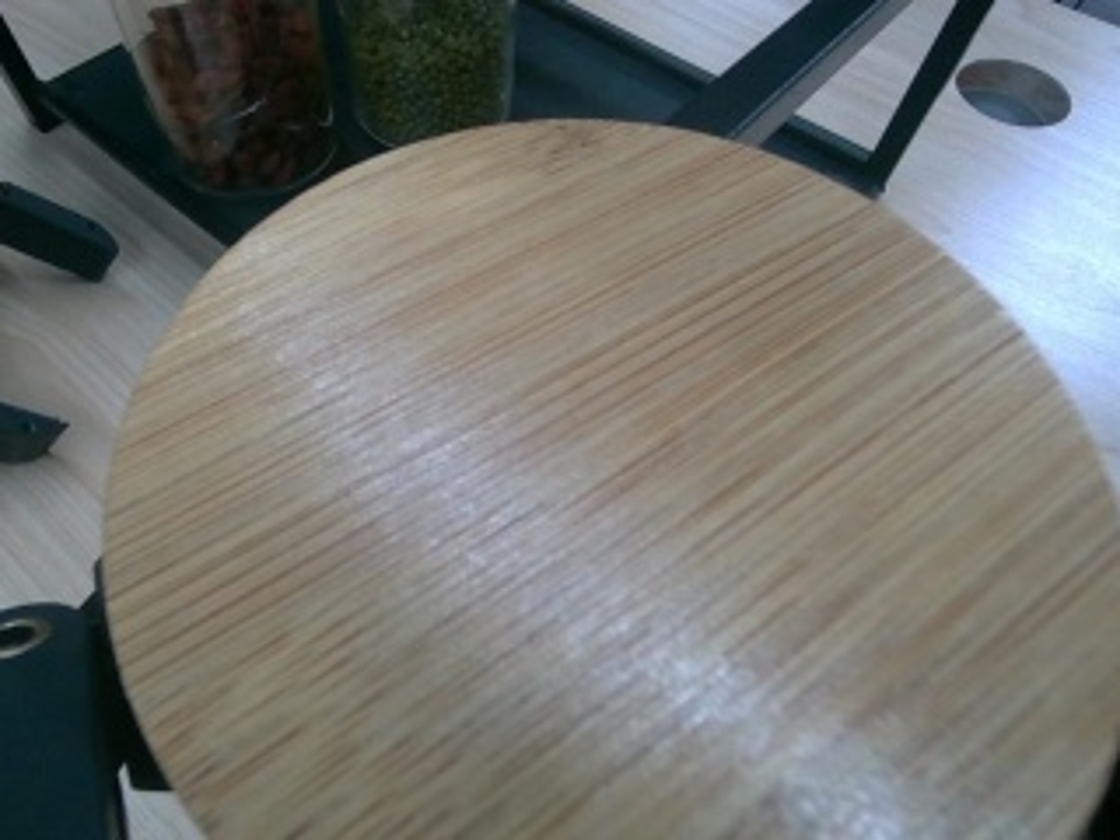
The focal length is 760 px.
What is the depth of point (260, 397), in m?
0.070
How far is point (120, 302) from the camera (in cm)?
27.8
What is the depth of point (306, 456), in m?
0.067
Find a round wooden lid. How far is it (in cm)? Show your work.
Location: (624, 491)
Edge pixels: (110, 479), (1104, 479)
Size in the image = 1104 - 110 = 994 px
Real size ~ 8.7 cm
Depth = focal length * real size / size in the image = 760 * 8.7 / 994 = 6.7 cm
